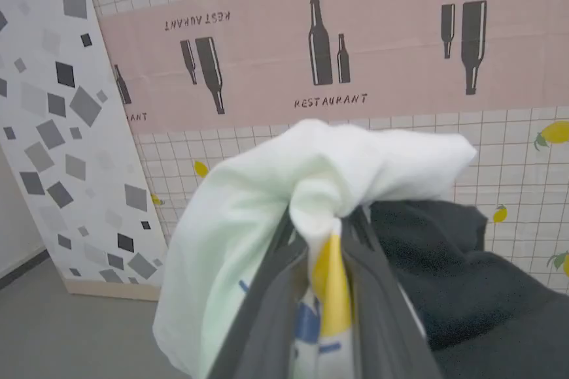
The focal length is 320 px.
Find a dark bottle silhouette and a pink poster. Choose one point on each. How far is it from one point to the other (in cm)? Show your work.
Dark bottle silhouette: at (473, 21), depth ≈ 64.8 cm
Pink poster: at (438, 35), depth ≈ 67.0 cm
Offset in the image plane ≈ 6.7 cm
Depth offset = 67.0 - 64.8 = 2.2 cm
Total distance = √(offset in the image plane² + depth offset²) = √(6.7² + 2.2²) = 7.1 cm
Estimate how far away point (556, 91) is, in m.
0.67
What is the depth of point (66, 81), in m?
0.88
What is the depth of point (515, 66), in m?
0.66
